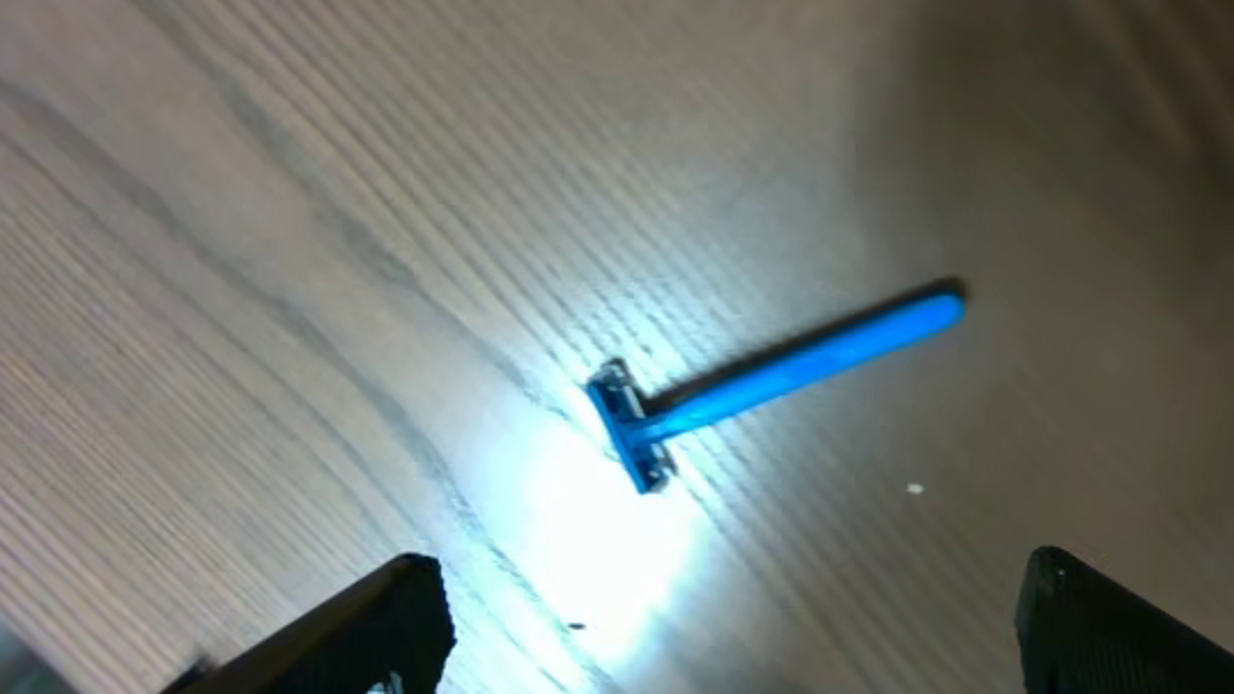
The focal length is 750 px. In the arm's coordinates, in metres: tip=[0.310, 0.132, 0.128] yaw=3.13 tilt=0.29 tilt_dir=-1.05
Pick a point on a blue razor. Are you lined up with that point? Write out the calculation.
Blue razor: pixel (764, 380)
Spot straight below the gripper: (780, 346)
Gap right in the image: about -0.005 m
Gap up in the image: about -0.010 m
Image right, in the arm's axes = (cos(yaw), sin(yaw)) = (cos(3.13), sin(3.13)) = (-1.000, 0.012)
Image up, in the arm's axes = (-sin(yaw), cos(yaw)) = (-0.012, -1.000)
Move = gap right * image right + gap up * image up = -0.005 * (-1.000, 0.012) + (-0.010) * (-0.012, -1.000) = (0.005, 0.010) m
Goal = tip + move = (0.310, 0.132) + (0.005, 0.010) = (0.315, 0.142) m
Length of the move = sqrt(0.005^2 + 0.010^2) = 0.011 m
Lined up (within 0.02 m)? 0.011 < 0.02, so yes
